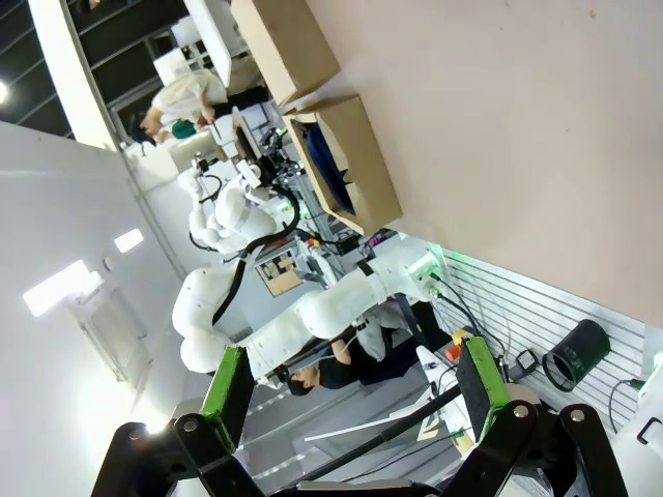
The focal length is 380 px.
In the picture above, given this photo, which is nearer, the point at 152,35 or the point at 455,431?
the point at 455,431

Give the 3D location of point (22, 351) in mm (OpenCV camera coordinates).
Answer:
(-1810, 549, 1635)

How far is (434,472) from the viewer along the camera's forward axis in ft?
9.661

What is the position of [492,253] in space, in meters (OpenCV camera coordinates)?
(0.214, -0.006, 0.475)

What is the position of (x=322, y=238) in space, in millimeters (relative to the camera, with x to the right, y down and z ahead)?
(-61, -127, 2528)

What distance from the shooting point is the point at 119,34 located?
484.7 centimetres

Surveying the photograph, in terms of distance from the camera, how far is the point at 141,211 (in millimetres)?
5448

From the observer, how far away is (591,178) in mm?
260

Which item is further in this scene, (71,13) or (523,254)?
(71,13)

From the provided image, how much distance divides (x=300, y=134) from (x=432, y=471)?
3255 millimetres

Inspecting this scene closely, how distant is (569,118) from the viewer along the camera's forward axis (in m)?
0.250

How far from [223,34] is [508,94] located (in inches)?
65.10

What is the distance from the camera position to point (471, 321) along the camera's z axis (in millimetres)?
939

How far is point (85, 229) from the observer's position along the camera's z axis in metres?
3.203

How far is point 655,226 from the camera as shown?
0.213 m

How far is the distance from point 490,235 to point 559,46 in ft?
0.905

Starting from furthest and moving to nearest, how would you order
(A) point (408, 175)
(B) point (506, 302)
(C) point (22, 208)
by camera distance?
(C) point (22, 208), (B) point (506, 302), (A) point (408, 175)

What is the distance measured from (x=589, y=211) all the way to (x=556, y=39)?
15.0cm

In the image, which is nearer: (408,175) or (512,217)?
(512,217)

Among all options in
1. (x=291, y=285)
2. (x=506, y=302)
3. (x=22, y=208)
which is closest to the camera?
(x=506, y=302)

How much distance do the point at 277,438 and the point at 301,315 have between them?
346.9 centimetres

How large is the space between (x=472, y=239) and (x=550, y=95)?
0.898ft

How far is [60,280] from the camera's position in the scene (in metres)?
2.389
